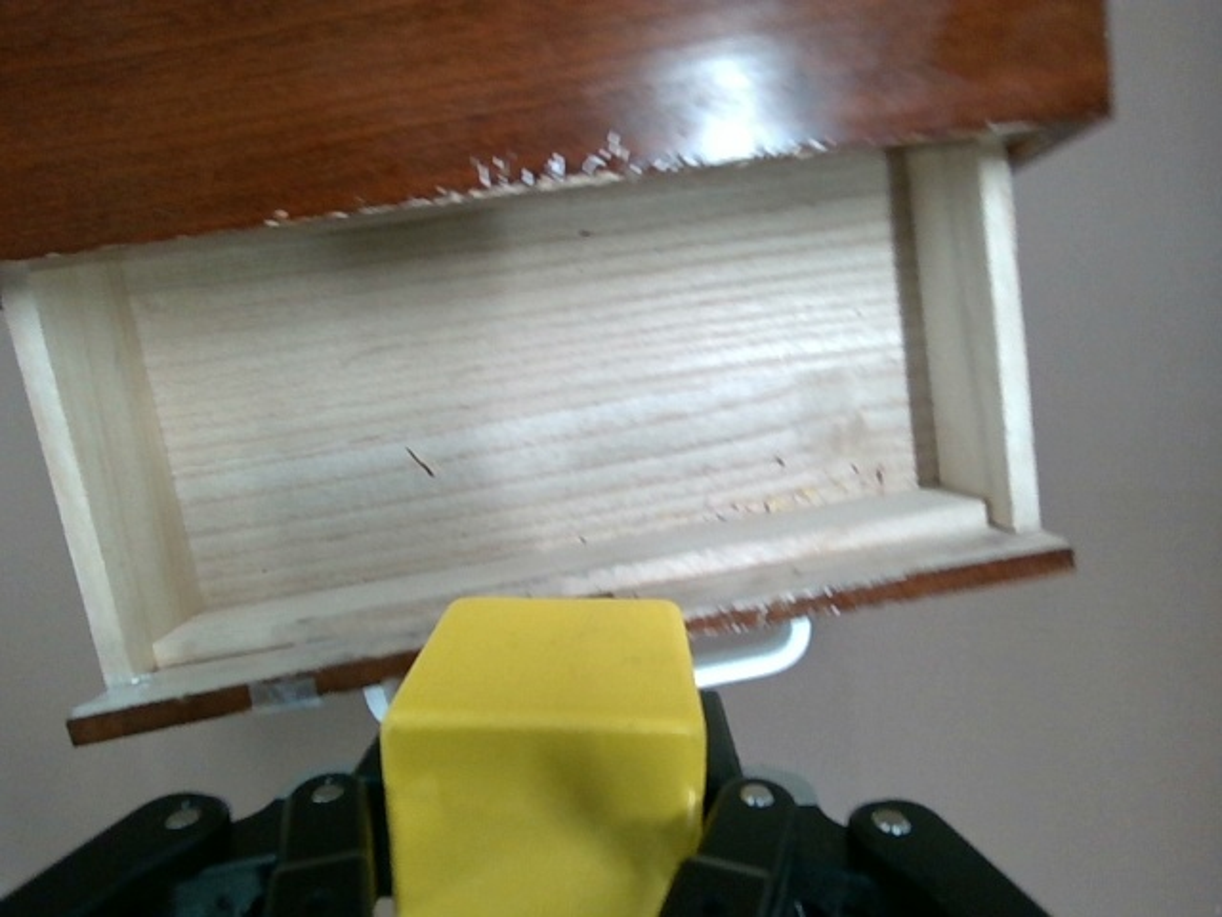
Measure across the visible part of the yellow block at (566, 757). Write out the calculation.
True span ≈ 4.9 cm
Edges: (382, 757), (703, 757)
Apparent span = 703 - 382 = 321 px
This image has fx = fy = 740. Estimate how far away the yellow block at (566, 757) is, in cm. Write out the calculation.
Depth = focal length * true span / apparent span = 740 * 4.9 / 321 = 11.3 cm
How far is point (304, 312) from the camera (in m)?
0.281
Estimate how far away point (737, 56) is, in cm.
19.8
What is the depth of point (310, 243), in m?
0.278
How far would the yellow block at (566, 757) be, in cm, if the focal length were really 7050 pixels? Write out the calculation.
Depth = focal length * true span / apparent span = 7050 * 4.9 / 321 = 107.6 cm
